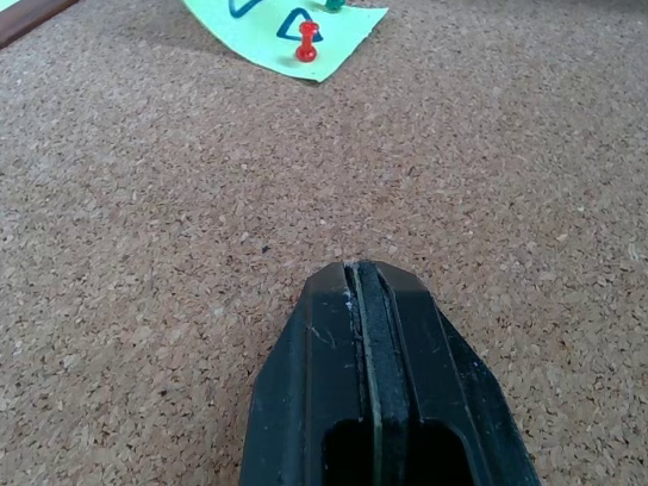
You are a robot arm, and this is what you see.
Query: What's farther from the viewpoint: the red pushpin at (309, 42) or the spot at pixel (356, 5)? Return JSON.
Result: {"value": "spot at pixel (356, 5)"}
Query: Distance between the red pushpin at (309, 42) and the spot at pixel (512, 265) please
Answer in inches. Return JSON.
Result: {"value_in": 4.2}
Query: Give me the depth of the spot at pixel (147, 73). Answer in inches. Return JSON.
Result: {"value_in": 6.4}
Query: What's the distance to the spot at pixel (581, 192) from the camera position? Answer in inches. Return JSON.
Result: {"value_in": 5.1}
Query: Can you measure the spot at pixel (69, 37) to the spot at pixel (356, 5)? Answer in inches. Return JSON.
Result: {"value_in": 4.5}
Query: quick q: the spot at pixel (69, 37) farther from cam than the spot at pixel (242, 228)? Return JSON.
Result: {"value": true}
